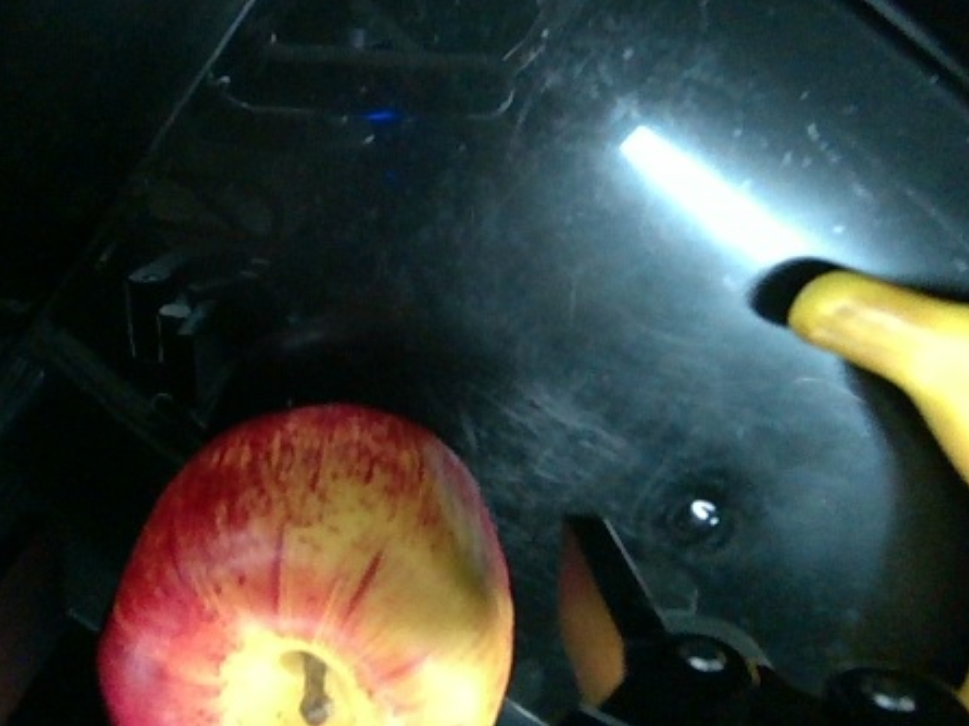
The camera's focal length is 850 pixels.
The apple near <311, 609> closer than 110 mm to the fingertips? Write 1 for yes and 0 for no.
1
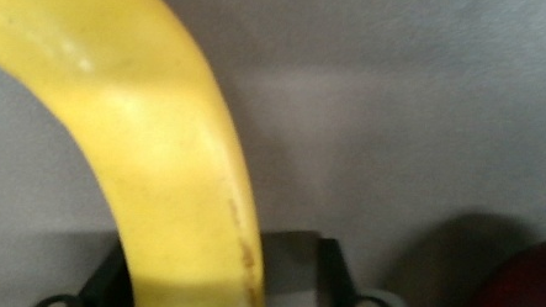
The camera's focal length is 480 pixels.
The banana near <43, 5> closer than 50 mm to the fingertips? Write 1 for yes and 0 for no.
0
